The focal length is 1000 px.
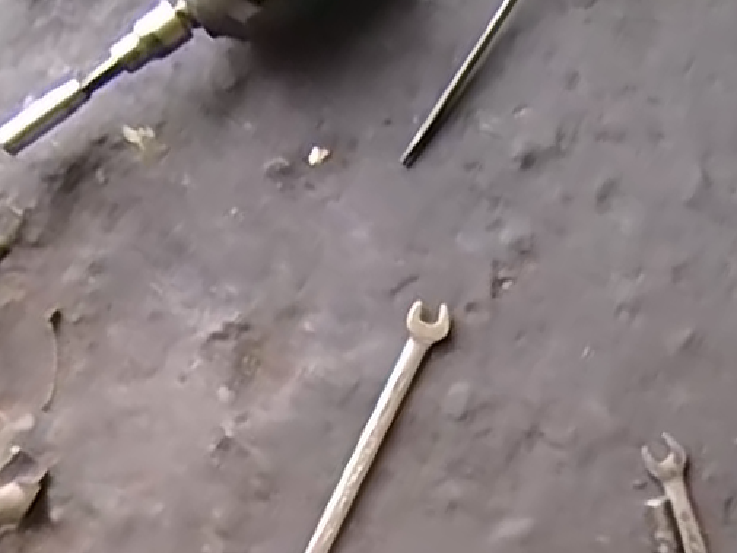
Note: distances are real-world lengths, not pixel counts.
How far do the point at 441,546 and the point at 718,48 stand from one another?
11.67 inches

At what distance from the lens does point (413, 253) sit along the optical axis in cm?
52.1

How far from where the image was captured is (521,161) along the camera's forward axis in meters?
0.516

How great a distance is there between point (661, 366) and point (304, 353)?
181 millimetres

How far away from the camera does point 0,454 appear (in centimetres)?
51.9

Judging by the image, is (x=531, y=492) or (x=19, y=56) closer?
(x=531, y=492)

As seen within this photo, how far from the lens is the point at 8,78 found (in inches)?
21.58

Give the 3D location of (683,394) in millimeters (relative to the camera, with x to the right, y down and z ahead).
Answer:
(159, 60, 495)

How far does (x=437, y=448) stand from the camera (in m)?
0.501

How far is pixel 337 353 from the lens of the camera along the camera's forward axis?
1.678 ft

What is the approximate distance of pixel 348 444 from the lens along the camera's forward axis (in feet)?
1.664

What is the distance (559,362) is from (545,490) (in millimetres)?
64

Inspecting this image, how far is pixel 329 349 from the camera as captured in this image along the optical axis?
0.512 meters

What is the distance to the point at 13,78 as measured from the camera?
0.549 m

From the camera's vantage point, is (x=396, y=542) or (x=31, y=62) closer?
(x=396, y=542)

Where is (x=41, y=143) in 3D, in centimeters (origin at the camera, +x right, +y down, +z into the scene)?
(-16.9, -6.9, 53.5)

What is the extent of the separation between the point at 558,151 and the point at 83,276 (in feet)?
0.840

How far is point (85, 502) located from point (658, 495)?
0.283 meters

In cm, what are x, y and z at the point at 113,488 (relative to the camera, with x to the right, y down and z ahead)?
(-12.6, 10.5, 51.2)

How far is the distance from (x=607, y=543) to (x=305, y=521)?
0.149 m
